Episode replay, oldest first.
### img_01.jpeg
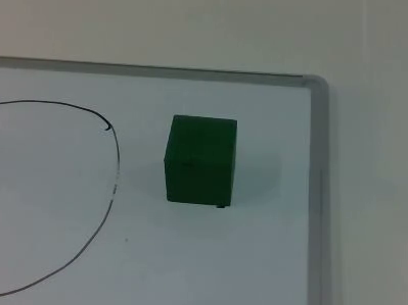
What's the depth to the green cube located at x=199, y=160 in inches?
17.7 inches.
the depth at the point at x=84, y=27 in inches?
26.3 inches.
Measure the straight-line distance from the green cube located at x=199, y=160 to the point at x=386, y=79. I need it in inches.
9.6 inches.
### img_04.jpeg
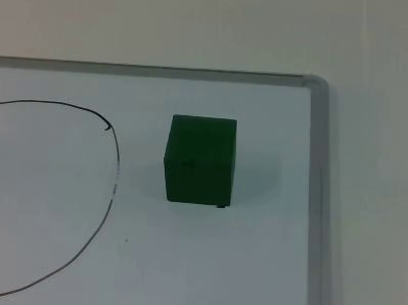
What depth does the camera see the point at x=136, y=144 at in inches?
21.1 inches.
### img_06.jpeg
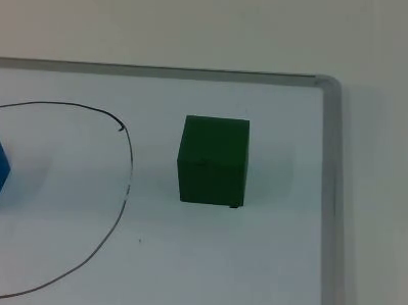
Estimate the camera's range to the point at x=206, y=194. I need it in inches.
18.8 inches.
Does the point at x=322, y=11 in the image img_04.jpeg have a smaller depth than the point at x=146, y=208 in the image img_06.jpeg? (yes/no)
No.
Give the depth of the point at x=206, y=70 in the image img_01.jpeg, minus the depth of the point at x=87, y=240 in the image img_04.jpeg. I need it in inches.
5.7 inches.
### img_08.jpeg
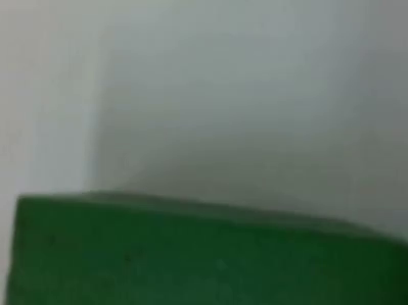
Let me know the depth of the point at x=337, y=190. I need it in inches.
5.2 inches.
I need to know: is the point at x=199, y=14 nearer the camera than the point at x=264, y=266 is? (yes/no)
No.
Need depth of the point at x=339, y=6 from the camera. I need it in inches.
5.4 inches.
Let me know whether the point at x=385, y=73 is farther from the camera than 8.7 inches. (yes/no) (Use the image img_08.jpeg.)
No.
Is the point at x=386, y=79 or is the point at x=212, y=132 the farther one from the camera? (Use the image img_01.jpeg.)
The point at x=386, y=79.
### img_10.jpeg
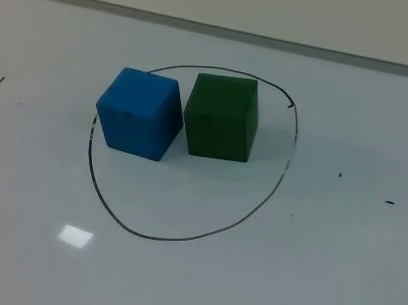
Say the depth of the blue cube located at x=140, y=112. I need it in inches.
19.0 inches.
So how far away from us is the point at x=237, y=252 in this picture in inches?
17.6 inches.
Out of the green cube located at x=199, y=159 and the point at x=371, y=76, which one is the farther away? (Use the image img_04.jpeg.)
The point at x=371, y=76.
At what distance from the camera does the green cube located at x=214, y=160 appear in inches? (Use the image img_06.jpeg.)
17.7 inches.
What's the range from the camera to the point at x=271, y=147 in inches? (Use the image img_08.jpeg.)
5.3 inches.
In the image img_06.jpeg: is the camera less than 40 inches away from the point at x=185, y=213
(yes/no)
Yes.
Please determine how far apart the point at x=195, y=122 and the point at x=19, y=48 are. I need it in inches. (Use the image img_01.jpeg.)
10.0 inches.
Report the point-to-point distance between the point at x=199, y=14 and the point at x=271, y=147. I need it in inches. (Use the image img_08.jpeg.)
1.3 inches.
